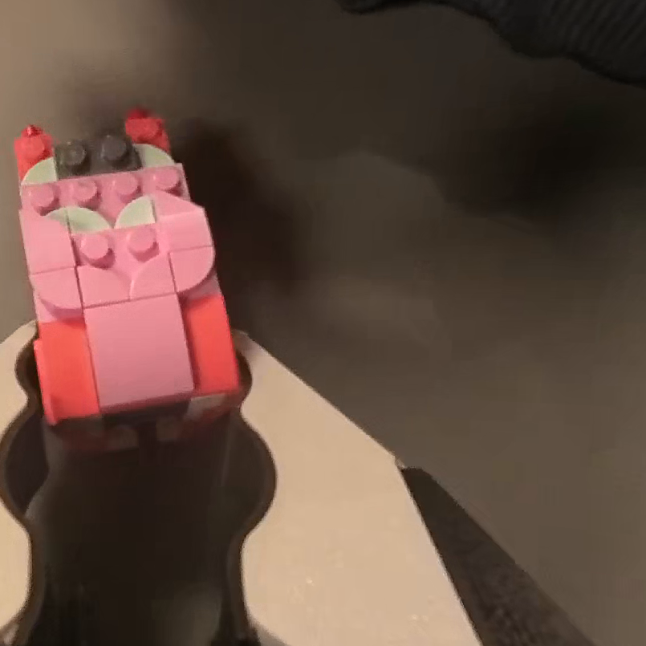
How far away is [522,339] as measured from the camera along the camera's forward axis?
0.623 feet

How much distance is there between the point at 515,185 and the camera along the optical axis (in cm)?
21.0

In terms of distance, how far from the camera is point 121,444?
0.124m

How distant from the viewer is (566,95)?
23.1cm

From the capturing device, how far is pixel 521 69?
0.751 feet

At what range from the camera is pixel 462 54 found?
8.83 inches

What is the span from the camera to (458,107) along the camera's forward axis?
216mm
